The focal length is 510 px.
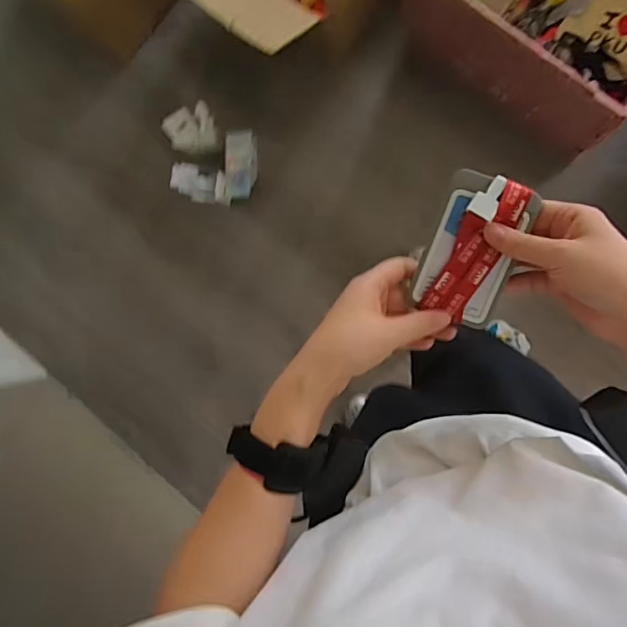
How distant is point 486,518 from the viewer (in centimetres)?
30.8

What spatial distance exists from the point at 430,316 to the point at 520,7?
48.84 inches

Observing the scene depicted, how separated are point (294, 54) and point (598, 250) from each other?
113.0 centimetres

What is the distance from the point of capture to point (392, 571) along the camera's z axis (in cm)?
27.2

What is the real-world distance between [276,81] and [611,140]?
0.92m

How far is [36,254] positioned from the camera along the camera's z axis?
4.811 ft

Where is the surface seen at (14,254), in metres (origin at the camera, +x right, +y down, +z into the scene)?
(-0.870, -0.171, 1.478)

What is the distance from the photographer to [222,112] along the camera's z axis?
4.387ft

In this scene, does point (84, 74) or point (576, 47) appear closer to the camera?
point (576, 47)

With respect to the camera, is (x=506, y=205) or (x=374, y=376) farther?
(x=374, y=376)

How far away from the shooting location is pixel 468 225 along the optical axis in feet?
1.25

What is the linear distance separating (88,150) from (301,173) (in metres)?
0.62

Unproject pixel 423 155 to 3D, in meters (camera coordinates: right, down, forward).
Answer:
(0.292, -0.421, 1.350)

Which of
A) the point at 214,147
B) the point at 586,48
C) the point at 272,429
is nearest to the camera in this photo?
the point at 272,429

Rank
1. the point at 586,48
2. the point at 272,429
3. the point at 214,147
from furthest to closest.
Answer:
the point at 214,147, the point at 586,48, the point at 272,429

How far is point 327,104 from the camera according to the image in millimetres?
1319

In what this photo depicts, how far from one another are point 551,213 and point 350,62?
1.07 metres

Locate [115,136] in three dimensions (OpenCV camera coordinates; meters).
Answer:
(-0.558, -0.499, 1.433)

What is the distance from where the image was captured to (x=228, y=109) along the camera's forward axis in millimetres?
1328

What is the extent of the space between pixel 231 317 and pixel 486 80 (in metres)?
0.88

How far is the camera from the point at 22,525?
1776 mm

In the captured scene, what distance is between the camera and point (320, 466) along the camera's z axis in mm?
383

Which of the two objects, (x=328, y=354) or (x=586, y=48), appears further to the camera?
(x=586, y=48)
